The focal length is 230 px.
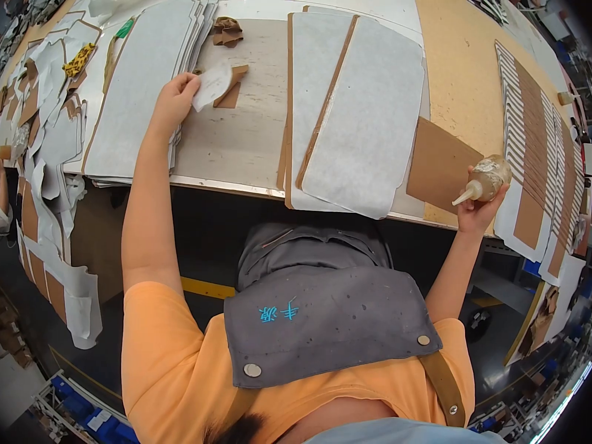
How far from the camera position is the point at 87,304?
470 millimetres

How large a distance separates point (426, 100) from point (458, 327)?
1.372ft

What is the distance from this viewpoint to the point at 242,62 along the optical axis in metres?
0.345

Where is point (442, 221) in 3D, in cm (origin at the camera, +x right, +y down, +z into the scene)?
(29.8, 0.2, 39.4)

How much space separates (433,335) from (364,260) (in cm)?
21.4

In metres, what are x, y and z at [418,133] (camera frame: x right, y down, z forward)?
(0.240, -0.166, 0.370)

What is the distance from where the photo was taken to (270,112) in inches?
14.39

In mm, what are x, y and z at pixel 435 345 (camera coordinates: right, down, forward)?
(153, 133, 186)

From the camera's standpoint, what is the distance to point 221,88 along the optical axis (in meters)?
0.258

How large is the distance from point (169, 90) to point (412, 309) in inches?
17.23

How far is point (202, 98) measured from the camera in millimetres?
279

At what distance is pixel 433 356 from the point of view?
0.184 m

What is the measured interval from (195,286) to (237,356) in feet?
5.211

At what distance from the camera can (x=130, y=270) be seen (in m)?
0.240

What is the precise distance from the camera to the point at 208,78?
279 millimetres

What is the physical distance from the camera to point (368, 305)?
238 mm

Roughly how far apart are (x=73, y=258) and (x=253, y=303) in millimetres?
648

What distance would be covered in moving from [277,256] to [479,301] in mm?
1349
